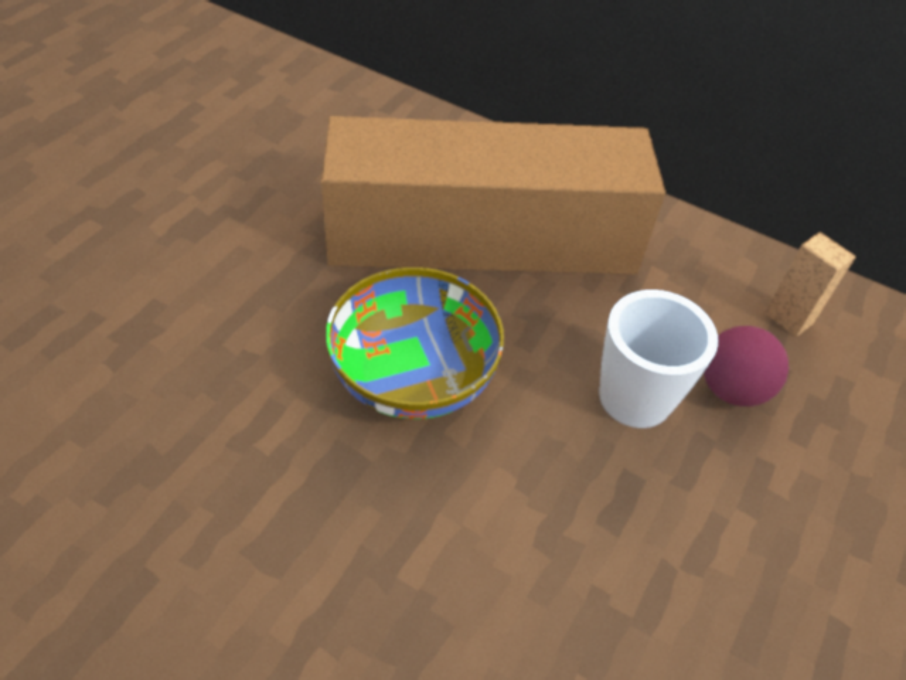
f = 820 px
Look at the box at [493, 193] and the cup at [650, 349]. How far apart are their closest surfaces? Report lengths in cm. 6.5 centimetres.
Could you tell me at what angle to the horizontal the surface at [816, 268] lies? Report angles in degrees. 90°.
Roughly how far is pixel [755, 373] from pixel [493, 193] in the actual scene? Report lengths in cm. 16.6 centimetres.
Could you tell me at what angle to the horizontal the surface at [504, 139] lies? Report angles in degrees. 0°.
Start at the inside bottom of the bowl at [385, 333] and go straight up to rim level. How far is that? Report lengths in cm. 3.0 centimetres.
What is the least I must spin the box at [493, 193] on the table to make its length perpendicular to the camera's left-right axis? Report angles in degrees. 84°.
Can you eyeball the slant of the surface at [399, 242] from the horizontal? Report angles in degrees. 90°.
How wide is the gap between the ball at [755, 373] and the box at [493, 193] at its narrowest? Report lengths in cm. 7.2 centimetres.
